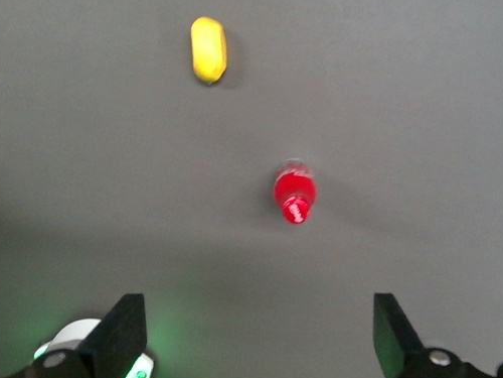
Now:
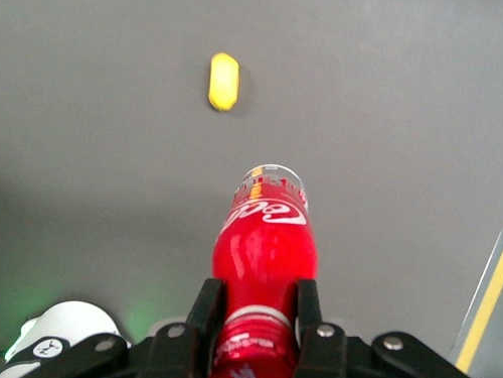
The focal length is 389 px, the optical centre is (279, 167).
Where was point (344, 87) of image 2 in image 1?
[346, 34]
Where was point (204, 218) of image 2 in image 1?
[211, 208]
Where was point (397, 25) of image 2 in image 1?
out of view
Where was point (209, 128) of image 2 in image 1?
[201, 105]
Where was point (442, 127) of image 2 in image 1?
[468, 64]
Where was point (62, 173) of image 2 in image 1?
[52, 179]
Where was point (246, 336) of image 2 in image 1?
moved
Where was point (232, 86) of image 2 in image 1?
[218, 52]
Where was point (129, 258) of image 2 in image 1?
[136, 264]
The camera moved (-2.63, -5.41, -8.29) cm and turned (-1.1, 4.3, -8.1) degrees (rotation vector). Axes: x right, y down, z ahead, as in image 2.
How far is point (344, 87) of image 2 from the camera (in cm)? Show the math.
In image 1: (346, 34)
Lens distortion: small
With the camera's turn undone = (346, 34) rotated by (1.1, -4.3, 8.1) degrees = (335, 36)
Disparity in y = 36 - 87 = -51 px
Pixels from centre = 36 - 167 = -131 px
Depth = (focal length × move down - pixels from centre × move ahead) / disparity = (389 × (-5.41) - (-131) × (-8.29)) / (-51) = (-2104.49 - 1085.99) / (-51) = -3190.48 / (-51) = 62.6 cm
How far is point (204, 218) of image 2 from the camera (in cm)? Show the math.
In image 1: (211, 208)
Lens distortion: small
With the camera's turn undone = (211, 208) rotated by (1.1, -4.3, 8.1) degrees = (176, 189)
Disparity in y = 189 - 218 = -29 px
Pixels from centre = 189 - 167 = 22 px
Depth = (focal length × move down - pixels from centre × move ahead) / disparity = (389 × (-5.41) - 22 × (-8.29)) / (-29) = (-2104.49 - (-182.38)) / (-29) = -1922.11 / (-29) = 66.3 cm
